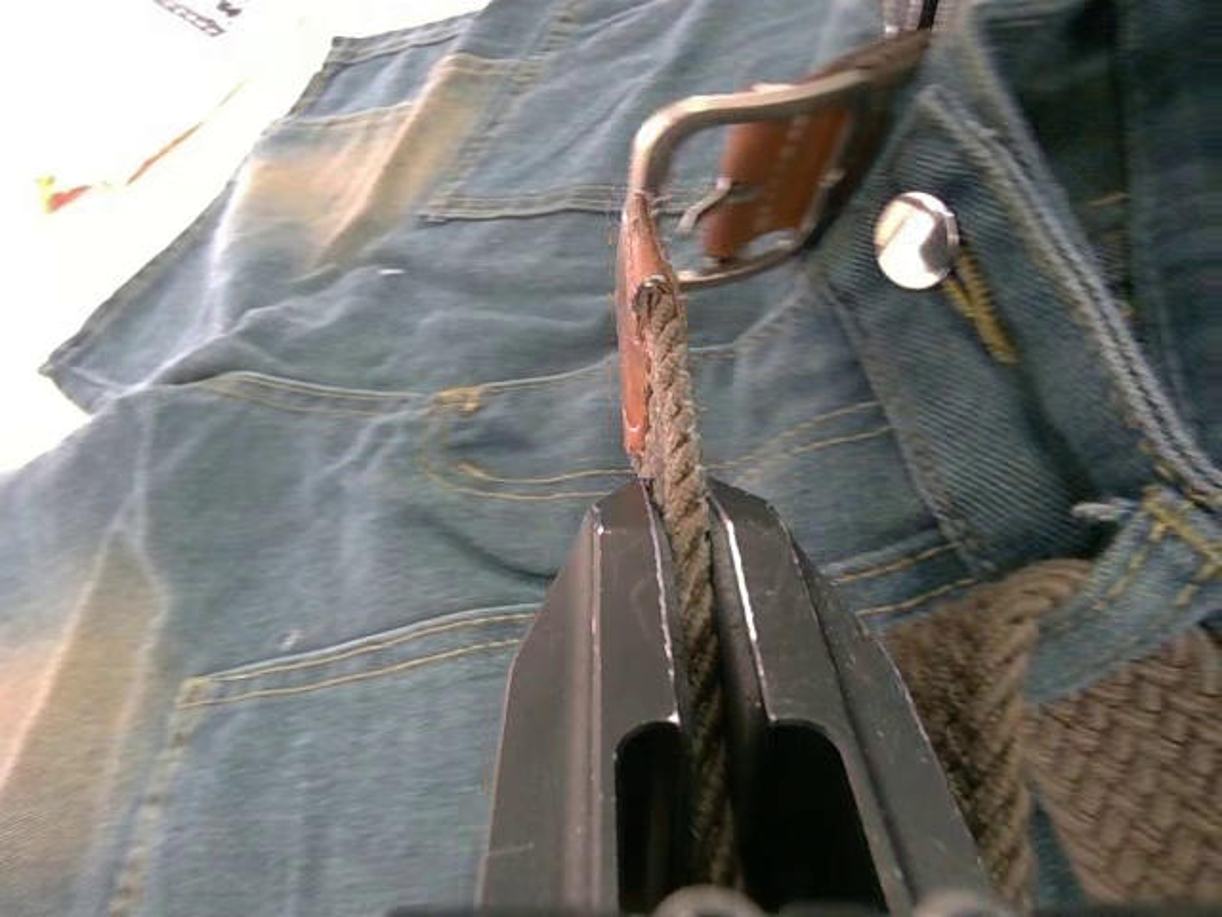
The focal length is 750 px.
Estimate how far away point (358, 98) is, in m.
0.410
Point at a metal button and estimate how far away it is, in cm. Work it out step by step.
Position in the image: (913, 230)
Edges: (916, 191), (916, 289)
Span in the image = 289 - 191 = 98 px
Actual span ≈ 1.6 cm
Depth = focal length × actual span / span in the image = 750 × 1.6 / 98 = 12.2 cm
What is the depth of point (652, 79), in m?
0.277
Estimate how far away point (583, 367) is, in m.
0.201
